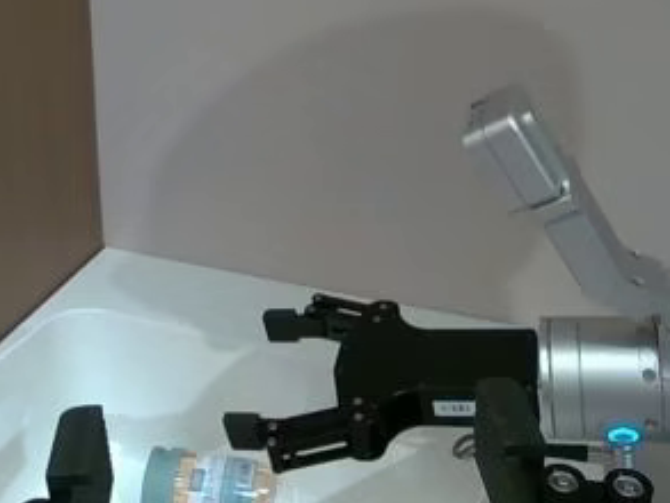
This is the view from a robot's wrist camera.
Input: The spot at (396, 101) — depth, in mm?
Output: 778 millimetres
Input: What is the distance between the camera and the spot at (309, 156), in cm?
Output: 82.2 centimetres
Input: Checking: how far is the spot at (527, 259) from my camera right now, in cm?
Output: 81.9 centimetres
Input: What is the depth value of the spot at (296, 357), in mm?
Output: 583 millimetres
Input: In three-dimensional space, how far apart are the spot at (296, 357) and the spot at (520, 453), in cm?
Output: 41.8 centimetres
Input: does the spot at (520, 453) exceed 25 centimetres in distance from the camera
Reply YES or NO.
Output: NO
